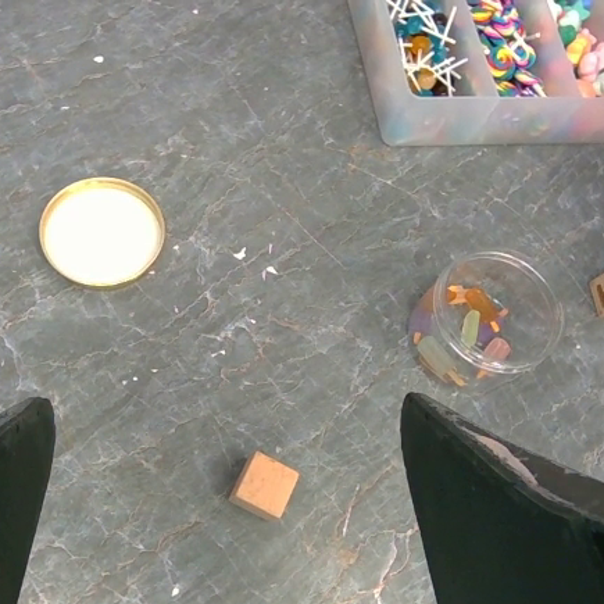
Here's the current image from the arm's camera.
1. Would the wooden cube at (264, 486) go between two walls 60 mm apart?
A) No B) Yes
B)
